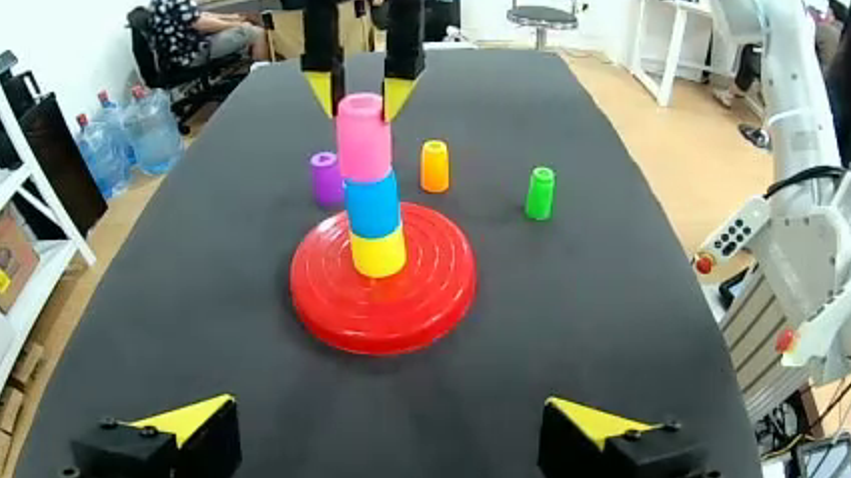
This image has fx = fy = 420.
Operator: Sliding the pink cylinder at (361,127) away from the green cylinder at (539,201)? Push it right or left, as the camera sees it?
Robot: left
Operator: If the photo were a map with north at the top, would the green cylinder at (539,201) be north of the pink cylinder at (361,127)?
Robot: no
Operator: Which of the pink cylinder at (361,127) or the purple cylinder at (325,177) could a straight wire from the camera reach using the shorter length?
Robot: the pink cylinder
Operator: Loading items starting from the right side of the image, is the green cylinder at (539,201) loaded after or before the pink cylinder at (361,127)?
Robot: before
